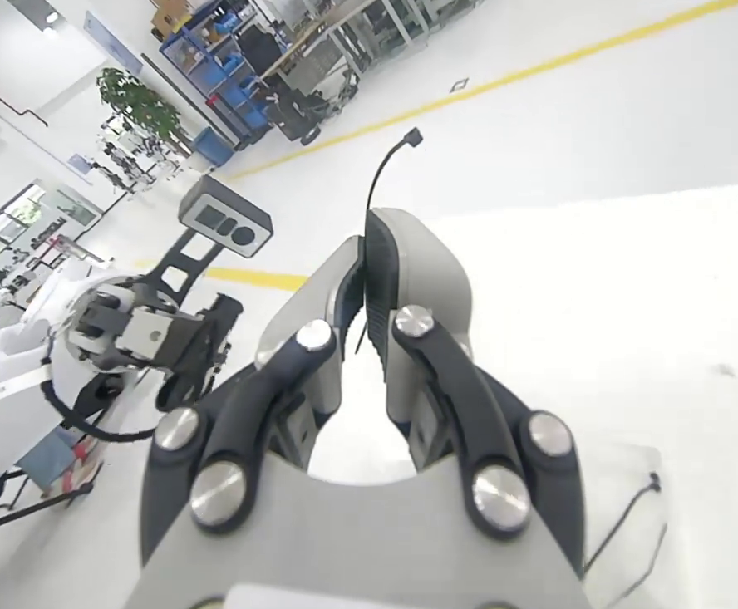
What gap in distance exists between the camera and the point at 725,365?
283 mm

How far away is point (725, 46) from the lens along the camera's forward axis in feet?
4.03

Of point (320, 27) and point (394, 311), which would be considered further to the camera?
point (320, 27)

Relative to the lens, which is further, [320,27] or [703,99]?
[320,27]

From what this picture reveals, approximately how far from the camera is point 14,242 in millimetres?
5239

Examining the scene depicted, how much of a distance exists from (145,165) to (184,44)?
2593 millimetres

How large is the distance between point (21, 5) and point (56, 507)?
683.8cm

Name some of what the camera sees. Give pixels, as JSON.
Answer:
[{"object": "held zip tie", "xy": [414, 137]}]

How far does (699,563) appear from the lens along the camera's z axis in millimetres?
251

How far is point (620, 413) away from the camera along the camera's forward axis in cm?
30.7

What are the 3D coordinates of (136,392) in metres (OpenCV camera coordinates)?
(-1.472, 0.521, 2.468)

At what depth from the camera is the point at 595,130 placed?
4.627ft

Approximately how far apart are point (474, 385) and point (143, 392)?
278.6 cm

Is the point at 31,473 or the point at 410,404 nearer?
the point at 410,404

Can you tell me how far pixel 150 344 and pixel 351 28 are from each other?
13.844 ft

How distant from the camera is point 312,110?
11.333ft

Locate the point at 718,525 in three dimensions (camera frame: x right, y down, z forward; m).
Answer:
(0.207, 0.125, 0.253)

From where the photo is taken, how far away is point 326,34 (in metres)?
3.22
